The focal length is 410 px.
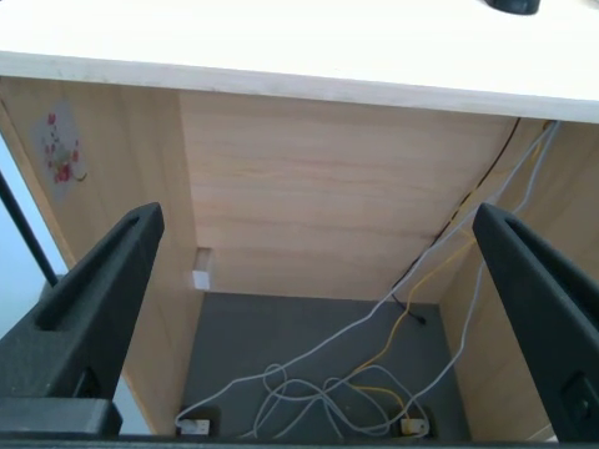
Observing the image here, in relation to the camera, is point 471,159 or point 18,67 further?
point 471,159

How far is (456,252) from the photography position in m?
1.108

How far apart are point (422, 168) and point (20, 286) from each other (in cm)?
120.4

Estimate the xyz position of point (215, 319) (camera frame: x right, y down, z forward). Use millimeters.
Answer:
(-239, 272, 1177)

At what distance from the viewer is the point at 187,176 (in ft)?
3.045

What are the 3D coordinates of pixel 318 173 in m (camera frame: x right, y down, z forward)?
(0.043, -0.113, 0.943)

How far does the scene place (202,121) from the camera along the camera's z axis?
0.849m

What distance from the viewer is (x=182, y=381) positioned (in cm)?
102.0

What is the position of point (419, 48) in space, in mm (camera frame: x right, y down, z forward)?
(88, -130, 310)

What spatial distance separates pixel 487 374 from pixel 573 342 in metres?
1.050

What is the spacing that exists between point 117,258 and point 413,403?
1128 mm

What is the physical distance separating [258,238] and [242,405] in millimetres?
421

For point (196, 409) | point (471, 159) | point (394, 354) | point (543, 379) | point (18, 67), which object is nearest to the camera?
point (543, 379)

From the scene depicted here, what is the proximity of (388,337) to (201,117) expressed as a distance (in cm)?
78.4

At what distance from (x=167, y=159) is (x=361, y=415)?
775 millimetres

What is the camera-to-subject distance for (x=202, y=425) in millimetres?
999

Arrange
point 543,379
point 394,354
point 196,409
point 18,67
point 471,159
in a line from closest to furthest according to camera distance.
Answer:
point 543,379 → point 18,67 → point 471,159 → point 196,409 → point 394,354

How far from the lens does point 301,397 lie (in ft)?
3.484

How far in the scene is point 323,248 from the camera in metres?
1.112

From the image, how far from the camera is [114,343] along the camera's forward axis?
3.71 inches

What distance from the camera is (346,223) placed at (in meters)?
1.047

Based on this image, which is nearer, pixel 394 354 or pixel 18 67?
pixel 18 67

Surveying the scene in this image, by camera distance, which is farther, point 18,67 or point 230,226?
point 230,226
